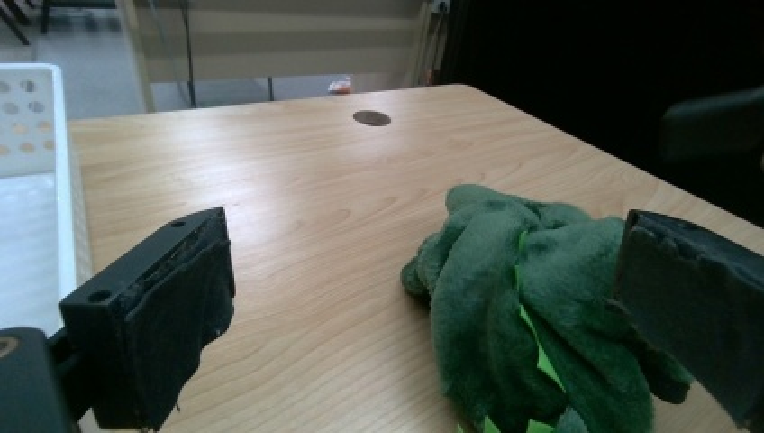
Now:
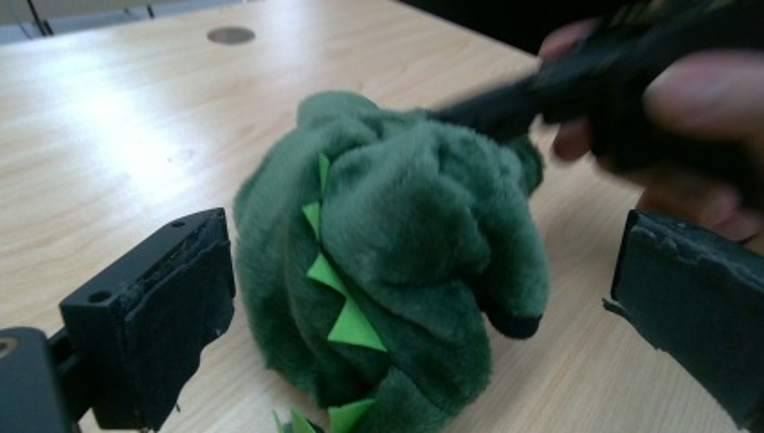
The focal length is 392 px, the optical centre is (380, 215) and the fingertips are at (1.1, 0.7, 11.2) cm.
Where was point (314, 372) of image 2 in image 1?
[490, 403]
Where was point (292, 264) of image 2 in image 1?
[497, 306]
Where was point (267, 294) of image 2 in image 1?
[463, 330]
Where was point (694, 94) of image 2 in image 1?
out of view
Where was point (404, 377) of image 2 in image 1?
[578, 418]
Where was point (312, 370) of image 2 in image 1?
[488, 401]
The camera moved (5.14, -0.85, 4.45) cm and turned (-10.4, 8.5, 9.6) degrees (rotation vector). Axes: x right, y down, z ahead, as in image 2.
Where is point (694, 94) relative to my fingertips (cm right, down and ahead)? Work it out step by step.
In image 1: out of view, so can't triangulate
Depth ≈ 11.4 cm
Right of the camera ≈ 9.3 cm
Down from the camera ≈ -3.6 cm
From the fingertips = (right, down, depth) - fingertips = (9.3, -3.6, 11.4) - (1.1, 0.7, 11.2) = (8.2, -4.3, 0.2) cm
Would the fingertips close on that exact spot? no
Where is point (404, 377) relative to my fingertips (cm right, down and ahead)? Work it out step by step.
In image 1: (578, 418)
Lens distortion: small
Without the rotation = (578, 418) rotated by (10.4, -8.5, -9.6) degrees = (521, 299)
Disparity in x = 521 - 404 = 117 px
Pixels from centre = 521 - 380 = 141 px
Depth = (focal length · move right - pixels from centre · move ahead) / disparity = (392 · 5.14 - 141 · 4.45) / 117 = (2014.88 - 627.45) / 117 = 1387.43 / 117 = 11.9 cm
Right of the camera = (x - centre x) · depth / focal length = (404 - 380) · 11.9 / 392 = 0.7 cm
Down from the camera = (y - centre y) · depth / focal length = (377 - 215) · 11.9 / 392 = 4.9 cm
From the fingertips = (right, down, depth) - fingertips = (0.7, 4.9, 11.9) - (1.1, 0.7, 11.2) = (-0.4, 4.2, 0.7) cm
Would the fingertips close on that exact spot? no
